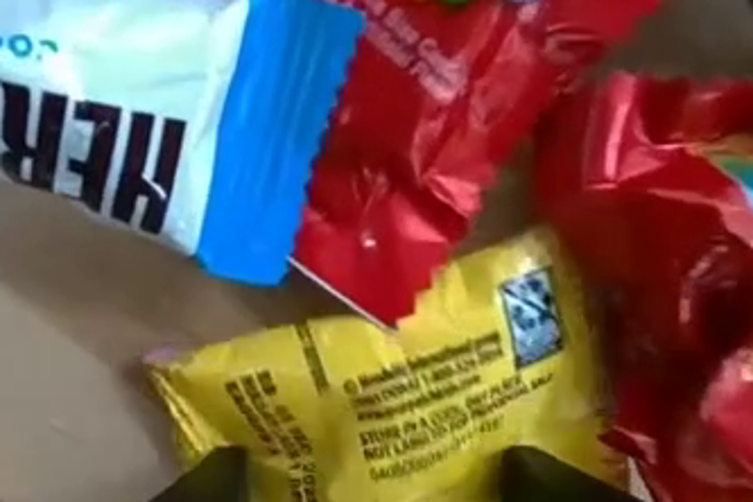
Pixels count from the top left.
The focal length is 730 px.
(1) Which sideways direction should the gripper take to stay clear of the blue-and-white packet near [10, 100]?
1. left
2. right
Solution: 2. right
(2) The blue-and-white packet near [10, 100] stays where it is. Does the yellow packet near [417, 433] need to move up or down in the image to get there?
1. up
2. down
Solution: 1. up
(3) which way does the yellow packet near [417, 433] need to move to get to the blue-and-white packet near [10, 100]? left or right?
1. right
2. left
Solution: 2. left
